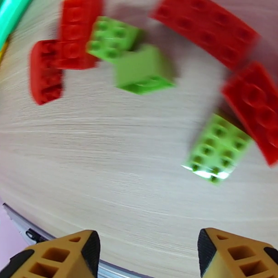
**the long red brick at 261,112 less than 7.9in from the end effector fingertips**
yep

